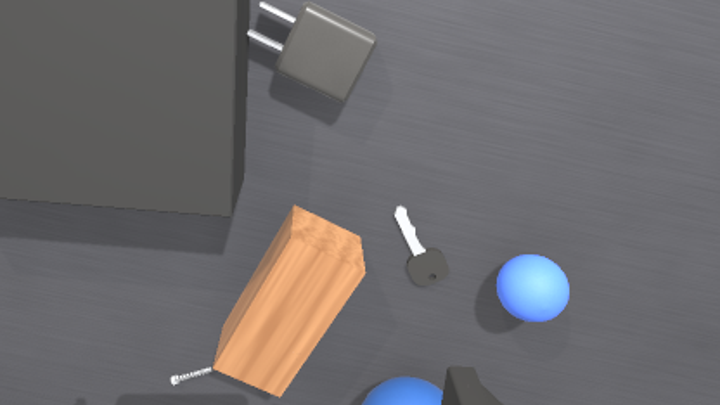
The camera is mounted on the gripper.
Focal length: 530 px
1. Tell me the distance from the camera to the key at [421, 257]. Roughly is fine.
About 28 cm
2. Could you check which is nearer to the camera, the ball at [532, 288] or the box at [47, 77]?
The box
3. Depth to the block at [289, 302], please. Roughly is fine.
About 25 cm
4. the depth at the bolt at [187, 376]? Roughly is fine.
About 30 cm
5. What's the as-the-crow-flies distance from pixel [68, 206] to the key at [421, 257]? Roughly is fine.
About 18 cm
